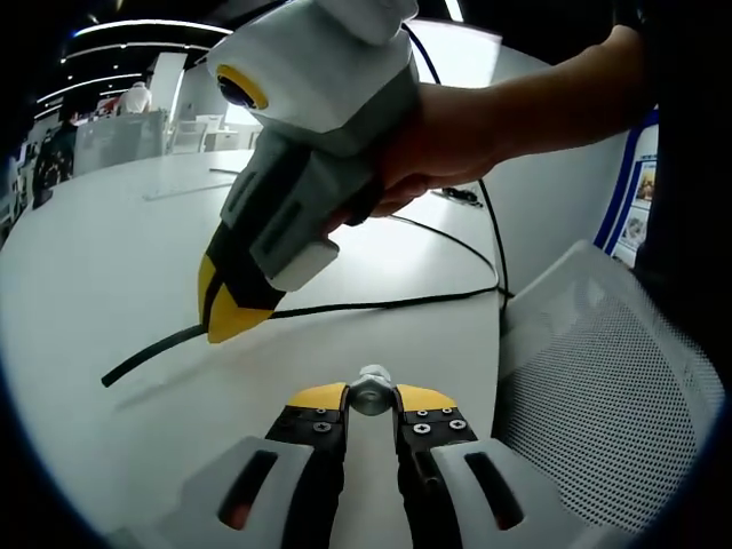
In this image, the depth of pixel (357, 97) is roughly 6.5 cm.
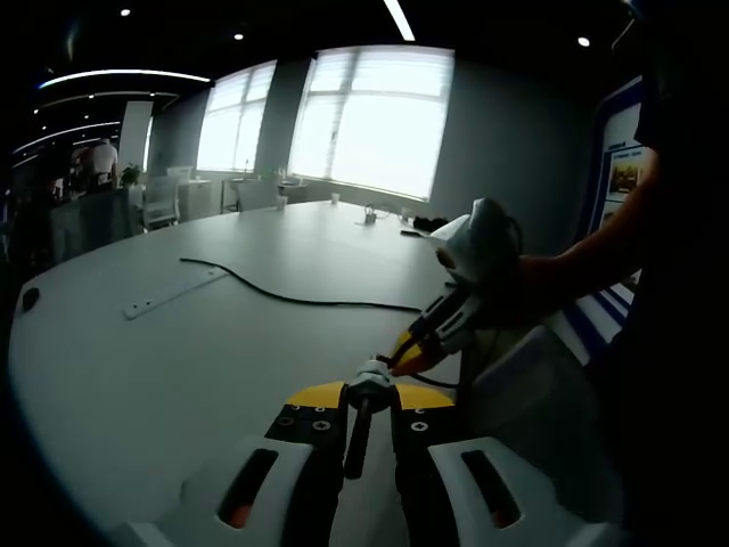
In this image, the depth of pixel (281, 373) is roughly 31.7 cm.
